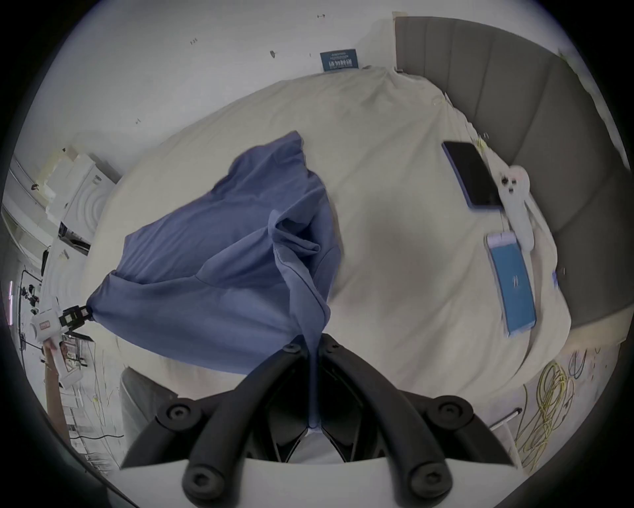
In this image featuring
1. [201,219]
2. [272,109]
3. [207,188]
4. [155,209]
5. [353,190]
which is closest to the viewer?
[353,190]

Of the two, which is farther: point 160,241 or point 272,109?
point 272,109

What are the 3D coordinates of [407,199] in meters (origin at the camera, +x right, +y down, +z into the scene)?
(0.135, -0.083, 0.254)

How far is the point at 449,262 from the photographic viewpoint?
208mm

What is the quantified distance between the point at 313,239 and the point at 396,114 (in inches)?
14.77

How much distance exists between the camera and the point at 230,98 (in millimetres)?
734

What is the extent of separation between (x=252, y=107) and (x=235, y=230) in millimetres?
594

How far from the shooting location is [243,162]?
0.351 metres

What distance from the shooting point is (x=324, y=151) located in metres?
0.328

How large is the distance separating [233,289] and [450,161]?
0.433 meters

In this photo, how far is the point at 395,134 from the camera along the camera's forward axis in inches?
12.08

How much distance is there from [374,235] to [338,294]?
93 mm

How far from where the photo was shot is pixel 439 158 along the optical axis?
0.268m

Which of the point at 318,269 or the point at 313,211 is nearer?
the point at 318,269

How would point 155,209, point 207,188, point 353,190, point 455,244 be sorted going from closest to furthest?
point 455,244
point 353,190
point 207,188
point 155,209

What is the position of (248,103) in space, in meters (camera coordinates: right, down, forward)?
(-0.294, -0.649, 0.598)

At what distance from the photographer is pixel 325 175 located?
30.3 centimetres

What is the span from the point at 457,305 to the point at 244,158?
0.460 meters

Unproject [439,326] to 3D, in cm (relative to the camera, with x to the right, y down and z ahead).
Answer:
(14.6, 8.6, 18.3)

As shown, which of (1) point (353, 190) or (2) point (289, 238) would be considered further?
(1) point (353, 190)

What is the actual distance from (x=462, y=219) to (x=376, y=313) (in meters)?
0.194

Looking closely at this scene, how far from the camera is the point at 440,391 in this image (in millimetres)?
152

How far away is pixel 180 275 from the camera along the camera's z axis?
29.5 cm
